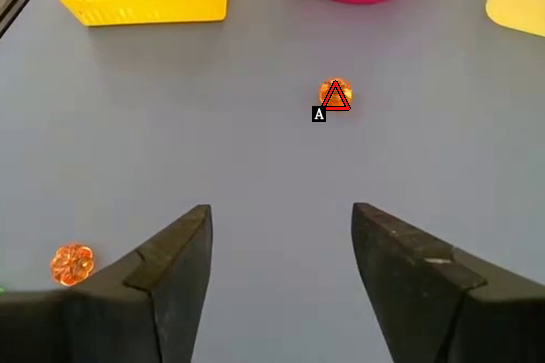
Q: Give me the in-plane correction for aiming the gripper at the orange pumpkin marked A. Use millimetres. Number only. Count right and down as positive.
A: (51, -16)
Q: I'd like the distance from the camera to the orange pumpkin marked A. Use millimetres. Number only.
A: 249
